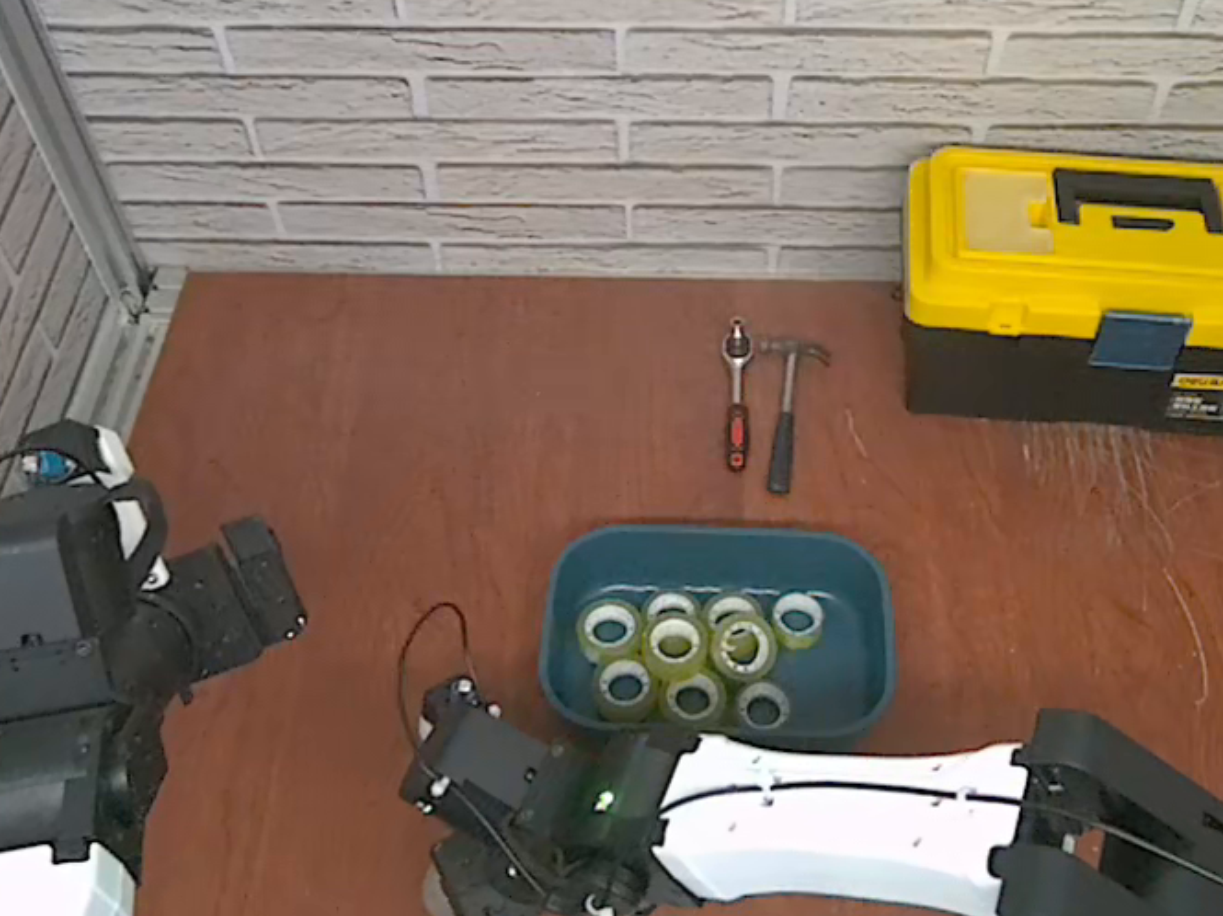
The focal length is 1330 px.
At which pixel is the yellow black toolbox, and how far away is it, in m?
(1216, 297), 1.004 m
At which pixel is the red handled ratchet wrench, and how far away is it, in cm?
(738, 341), 116.7 cm
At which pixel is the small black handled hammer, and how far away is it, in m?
(795, 350), 1.173 m
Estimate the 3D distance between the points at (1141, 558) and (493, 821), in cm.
59.7
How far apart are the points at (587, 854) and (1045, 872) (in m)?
0.231
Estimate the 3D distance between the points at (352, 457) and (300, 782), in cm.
28.4
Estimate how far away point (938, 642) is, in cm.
100.1
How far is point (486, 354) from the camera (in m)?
1.180
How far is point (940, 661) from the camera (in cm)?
99.4
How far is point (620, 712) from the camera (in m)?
0.953
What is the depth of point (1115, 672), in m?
0.988
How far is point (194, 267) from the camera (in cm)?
126.0
